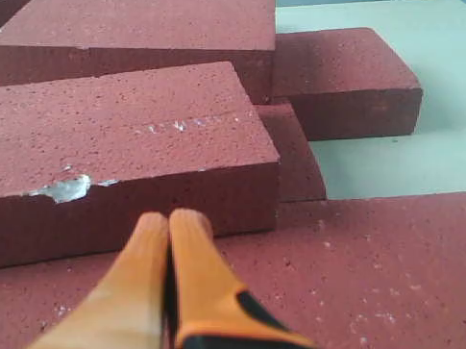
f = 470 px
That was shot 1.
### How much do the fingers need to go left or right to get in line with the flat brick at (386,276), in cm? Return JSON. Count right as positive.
{"right_cm": 11.1}

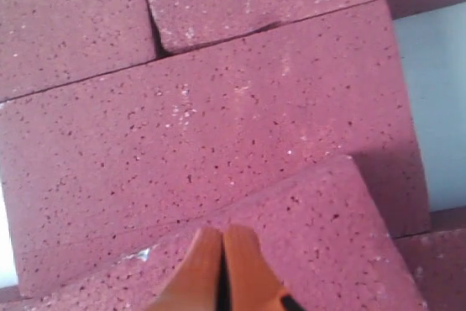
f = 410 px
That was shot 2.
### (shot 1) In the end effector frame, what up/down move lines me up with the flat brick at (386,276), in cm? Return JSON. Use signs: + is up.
{"up_cm": -8.9}

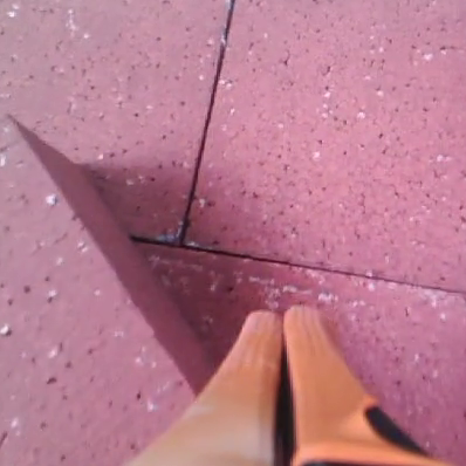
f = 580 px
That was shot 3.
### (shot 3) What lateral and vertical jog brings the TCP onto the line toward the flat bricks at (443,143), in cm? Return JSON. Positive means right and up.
{"right_cm": 5.7, "up_cm": 1.9}

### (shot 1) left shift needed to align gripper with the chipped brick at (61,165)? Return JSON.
{"estimate": true}

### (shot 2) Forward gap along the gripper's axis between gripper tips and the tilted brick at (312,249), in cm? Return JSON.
{"estimate_cm": 3.8}

